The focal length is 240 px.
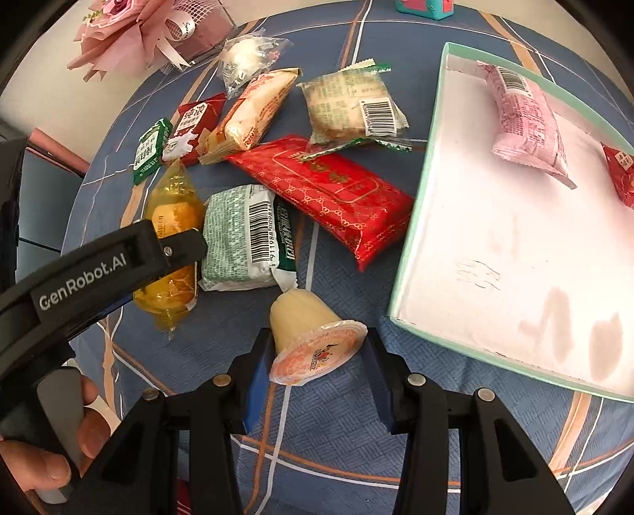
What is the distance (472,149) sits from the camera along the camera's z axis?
11.9 centimetres

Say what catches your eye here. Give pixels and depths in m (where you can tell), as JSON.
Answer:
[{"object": "shallow teal-rimmed box", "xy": [422, 190], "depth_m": 0.098}, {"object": "red patterned packet", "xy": [337, 190], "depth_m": 0.115}, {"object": "green-white packet", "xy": [246, 237], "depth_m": 0.127}, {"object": "jelly cup", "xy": [312, 337], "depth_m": 0.095}, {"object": "pink packet", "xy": [527, 123]}]

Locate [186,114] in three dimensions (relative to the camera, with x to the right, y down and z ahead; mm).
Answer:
(-134, -165, 188)

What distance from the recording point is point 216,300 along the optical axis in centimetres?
15.4

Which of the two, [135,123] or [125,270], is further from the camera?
[135,123]

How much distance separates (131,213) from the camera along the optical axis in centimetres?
21.8

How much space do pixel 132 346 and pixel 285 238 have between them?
0.189 metres

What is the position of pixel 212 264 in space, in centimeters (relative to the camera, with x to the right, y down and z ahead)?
(-6.0, -0.5, 13.2)

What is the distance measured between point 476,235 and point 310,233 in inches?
3.82

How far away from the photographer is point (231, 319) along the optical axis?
0.485ft

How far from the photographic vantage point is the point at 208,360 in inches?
5.81

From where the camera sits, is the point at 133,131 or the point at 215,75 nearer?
the point at 215,75

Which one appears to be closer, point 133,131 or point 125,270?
point 125,270

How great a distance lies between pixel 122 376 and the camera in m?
0.178

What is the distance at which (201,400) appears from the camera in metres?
0.063

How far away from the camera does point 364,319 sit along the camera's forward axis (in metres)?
0.124

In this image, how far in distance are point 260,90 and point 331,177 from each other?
0.101 meters

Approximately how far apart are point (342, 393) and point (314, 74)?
0.852 feet
